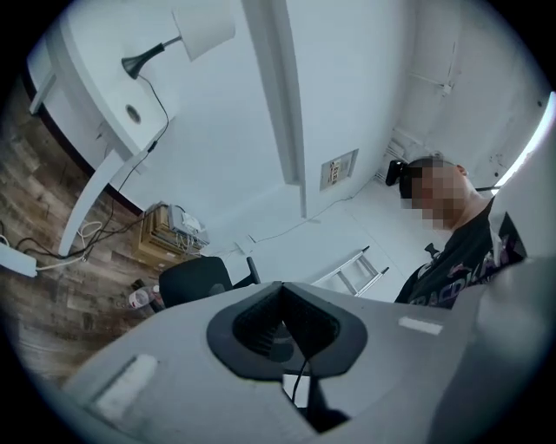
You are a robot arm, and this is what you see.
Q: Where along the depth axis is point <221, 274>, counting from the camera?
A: Roughly 71.2 centimetres.
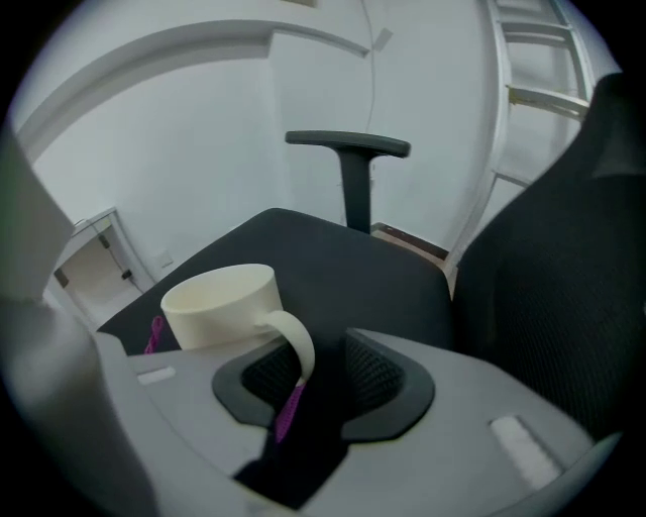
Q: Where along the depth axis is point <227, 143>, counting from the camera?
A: Roughly 58.7 centimetres.
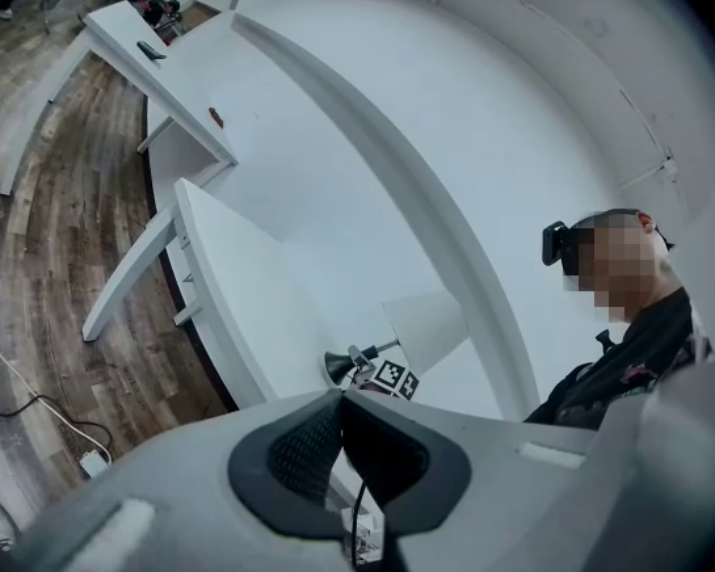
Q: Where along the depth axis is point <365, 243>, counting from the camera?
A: Roughly 88.9 centimetres.
